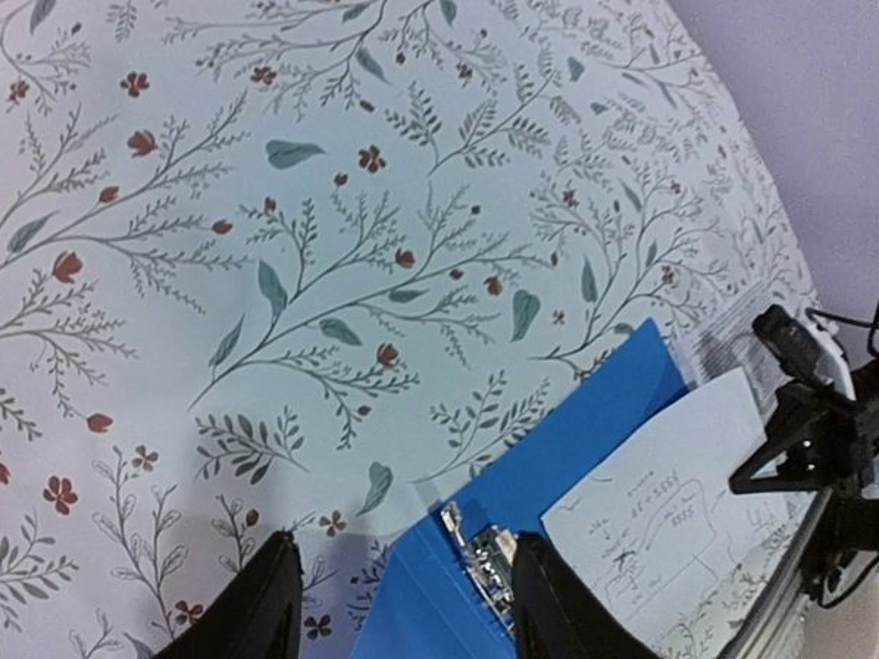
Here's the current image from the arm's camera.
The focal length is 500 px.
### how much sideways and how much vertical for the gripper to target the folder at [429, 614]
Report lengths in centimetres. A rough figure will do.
1 cm to the right, 15 cm down

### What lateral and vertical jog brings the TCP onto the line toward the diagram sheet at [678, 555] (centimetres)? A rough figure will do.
19 cm to the right, 20 cm down

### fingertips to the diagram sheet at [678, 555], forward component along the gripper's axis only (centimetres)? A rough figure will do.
about 12 cm

